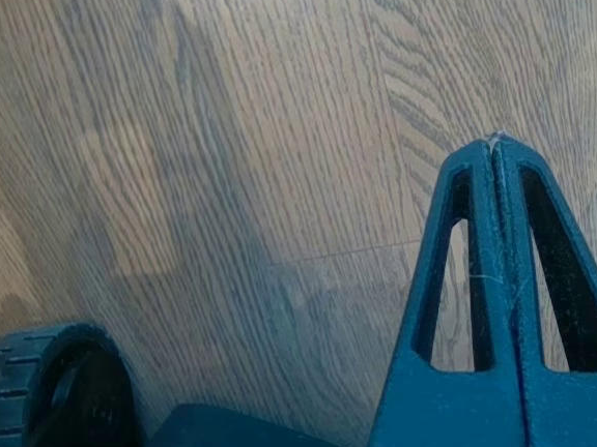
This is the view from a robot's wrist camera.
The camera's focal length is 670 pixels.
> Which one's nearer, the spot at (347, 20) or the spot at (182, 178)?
The spot at (347, 20).
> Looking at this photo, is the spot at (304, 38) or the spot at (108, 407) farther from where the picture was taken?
The spot at (108, 407).
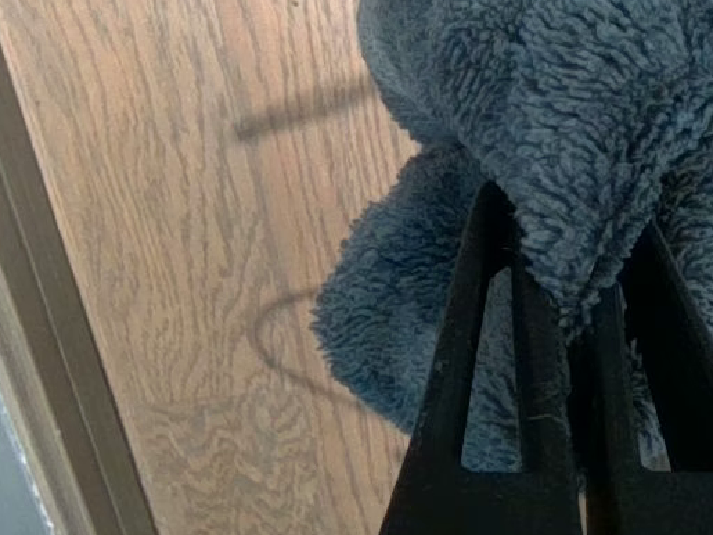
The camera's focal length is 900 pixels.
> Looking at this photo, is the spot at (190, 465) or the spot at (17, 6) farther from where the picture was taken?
The spot at (190, 465).
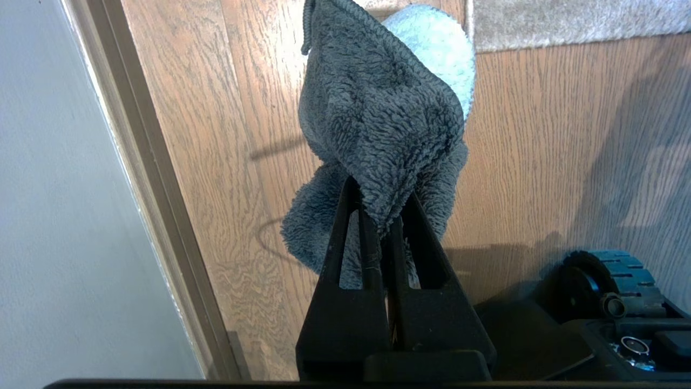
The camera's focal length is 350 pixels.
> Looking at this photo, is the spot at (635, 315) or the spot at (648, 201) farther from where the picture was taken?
The spot at (648, 201).
